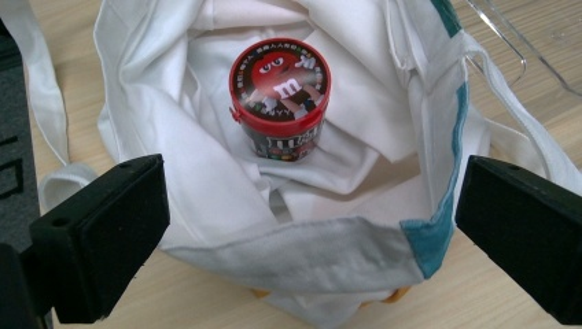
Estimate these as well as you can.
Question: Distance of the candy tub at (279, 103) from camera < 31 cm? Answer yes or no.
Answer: yes

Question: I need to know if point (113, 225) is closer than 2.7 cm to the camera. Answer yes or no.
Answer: no

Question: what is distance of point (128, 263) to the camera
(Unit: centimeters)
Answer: Somewhere near 7.3 cm.

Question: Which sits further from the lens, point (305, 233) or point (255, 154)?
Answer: Point (255, 154) lies farther out.

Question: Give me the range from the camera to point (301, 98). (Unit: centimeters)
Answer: Somewhere near 17.9 cm.

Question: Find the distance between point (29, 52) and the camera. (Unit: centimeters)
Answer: Looks like 27.4 cm.

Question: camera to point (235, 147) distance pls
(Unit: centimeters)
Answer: About 25.0 cm from the camera.

